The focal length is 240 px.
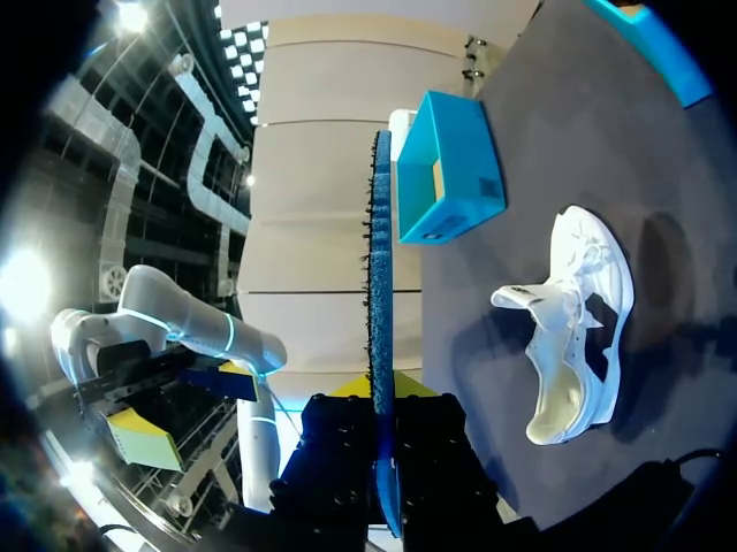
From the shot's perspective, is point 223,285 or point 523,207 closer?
point 523,207

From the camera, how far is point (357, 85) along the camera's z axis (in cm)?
149.5

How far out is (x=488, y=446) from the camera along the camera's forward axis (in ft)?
1.456

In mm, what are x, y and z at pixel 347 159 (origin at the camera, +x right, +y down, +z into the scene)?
(-301, -991, 1748)

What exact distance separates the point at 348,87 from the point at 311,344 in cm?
213.1

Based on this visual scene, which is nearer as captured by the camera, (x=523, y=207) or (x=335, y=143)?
(x=523, y=207)

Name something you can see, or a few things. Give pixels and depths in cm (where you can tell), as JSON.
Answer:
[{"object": "insole", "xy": [380, 288]}, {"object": "shoe", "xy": [576, 322], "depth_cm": 18.2}]

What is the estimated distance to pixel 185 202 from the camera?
346.2 centimetres

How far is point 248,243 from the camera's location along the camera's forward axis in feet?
5.527

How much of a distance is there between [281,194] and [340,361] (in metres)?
1.457

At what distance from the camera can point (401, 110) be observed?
147.8 centimetres

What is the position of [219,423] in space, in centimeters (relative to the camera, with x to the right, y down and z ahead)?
(-384.7, 328.2, 394.4)

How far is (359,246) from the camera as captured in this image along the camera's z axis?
180.8 cm

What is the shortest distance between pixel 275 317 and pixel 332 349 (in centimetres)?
51.3

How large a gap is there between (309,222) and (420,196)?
4.188ft

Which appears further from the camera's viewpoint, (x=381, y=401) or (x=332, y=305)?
(x=332, y=305)

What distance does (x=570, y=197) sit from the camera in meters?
0.262

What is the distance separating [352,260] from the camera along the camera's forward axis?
1.771m
